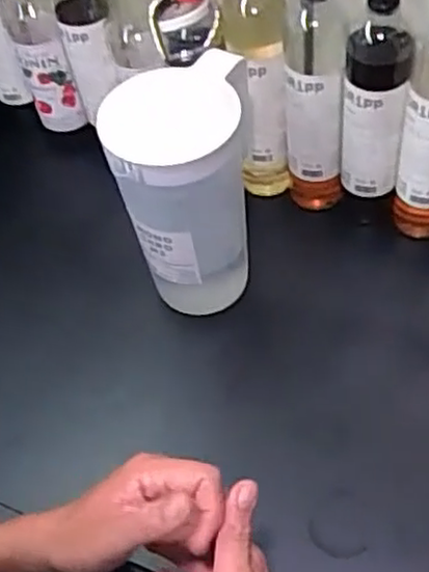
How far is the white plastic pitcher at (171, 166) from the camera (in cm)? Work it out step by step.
Endpoints: (212, 49), (211, 315)
Real size ≈ 27.1 cm
Size in pixels = sqrt((212 - 211)^2 + (315 - 49)^2) = 266 px
Focal length ≈ 730 px
Distance from the camera = focal length * real size / size in pixels = 730 * 27.1 / 266 = 74.4 cm
